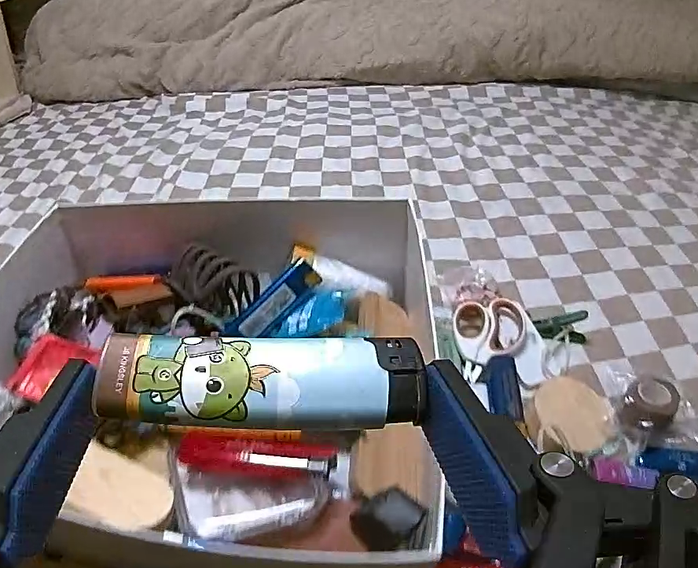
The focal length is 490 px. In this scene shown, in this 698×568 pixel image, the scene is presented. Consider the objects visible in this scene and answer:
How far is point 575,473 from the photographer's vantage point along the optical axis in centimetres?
7.7

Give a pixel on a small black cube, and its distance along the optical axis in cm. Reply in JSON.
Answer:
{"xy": [387, 514], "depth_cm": 20.8}

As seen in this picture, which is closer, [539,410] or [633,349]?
[539,410]

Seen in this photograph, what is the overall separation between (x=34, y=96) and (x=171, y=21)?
37.3 centimetres

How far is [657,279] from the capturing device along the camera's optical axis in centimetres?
44.3

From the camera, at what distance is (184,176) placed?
0.631m

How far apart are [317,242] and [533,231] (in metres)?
0.275

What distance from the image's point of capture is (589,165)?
0.638 meters

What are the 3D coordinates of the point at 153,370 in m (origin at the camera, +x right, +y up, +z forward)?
(-0.045, -0.021, 0.106)

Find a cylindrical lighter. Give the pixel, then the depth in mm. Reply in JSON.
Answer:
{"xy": [257, 381], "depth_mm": 108}

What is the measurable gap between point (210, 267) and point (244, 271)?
0.028m

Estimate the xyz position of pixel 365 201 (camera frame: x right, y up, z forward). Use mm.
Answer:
(13, 61, 359)

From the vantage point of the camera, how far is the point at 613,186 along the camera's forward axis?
592 mm

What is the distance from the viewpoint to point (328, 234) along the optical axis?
37.6 cm

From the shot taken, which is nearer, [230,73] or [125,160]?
[125,160]

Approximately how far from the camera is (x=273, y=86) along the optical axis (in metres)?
0.916

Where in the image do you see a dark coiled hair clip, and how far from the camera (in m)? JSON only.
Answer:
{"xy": [214, 274], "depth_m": 0.334}

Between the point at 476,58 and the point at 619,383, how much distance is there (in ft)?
2.391

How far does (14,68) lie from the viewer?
0.865 m

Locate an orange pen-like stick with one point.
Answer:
(123,282)

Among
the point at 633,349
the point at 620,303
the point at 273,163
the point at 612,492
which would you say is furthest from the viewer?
the point at 273,163

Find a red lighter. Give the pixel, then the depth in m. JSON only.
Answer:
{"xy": [257, 455], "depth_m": 0.230}
